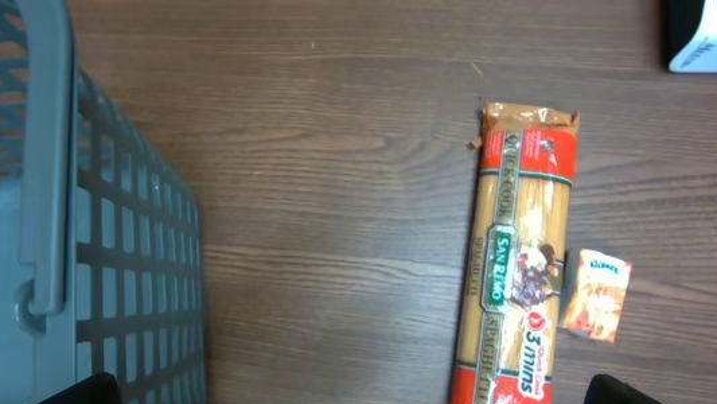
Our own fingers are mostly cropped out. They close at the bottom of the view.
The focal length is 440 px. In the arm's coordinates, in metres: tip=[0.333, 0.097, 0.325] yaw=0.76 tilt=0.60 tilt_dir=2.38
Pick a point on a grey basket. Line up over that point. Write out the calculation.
Grey basket: at (58, 294)
Where the gripper would land: (356, 327)
Offset right in the picture ≈ -0.111 m
Offset up in the picture ≈ 0.023 m
Picture right, in the arm's axes = (cos(yaw), sin(yaw)) = (cos(0.76), sin(0.76)) = (0.725, 0.689)
Picture up, in the arm's axes = (-sin(yaw), cos(yaw)) = (-0.689, 0.725)
Move = offset right * picture right + offset up * picture up = -0.111 * (0.725, 0.689) + 0.023 * (-0.689, 0.725) = (-0.096, -0.060) m
Target = tip + move = (0.333, 0.097) + (-0.096, -0.060) = (0.237, 0.037) m
Distance to move = sqrt((-0.096)^2 + (-0.060)^2) = 0.113 m
Already lined up (within 0.02 m)? 0.113 >= 0.02, so no
